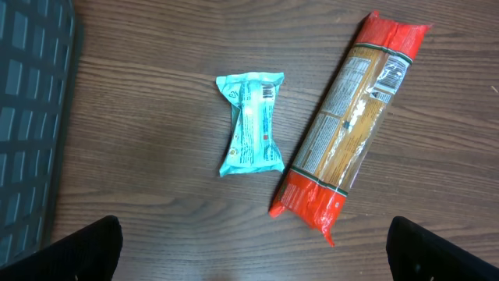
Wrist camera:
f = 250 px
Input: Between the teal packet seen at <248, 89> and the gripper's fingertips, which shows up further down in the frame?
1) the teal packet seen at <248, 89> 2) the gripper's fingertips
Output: 2)
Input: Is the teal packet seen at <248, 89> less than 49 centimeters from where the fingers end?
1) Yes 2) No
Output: 1)
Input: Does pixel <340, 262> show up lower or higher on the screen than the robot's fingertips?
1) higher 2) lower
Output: 2)
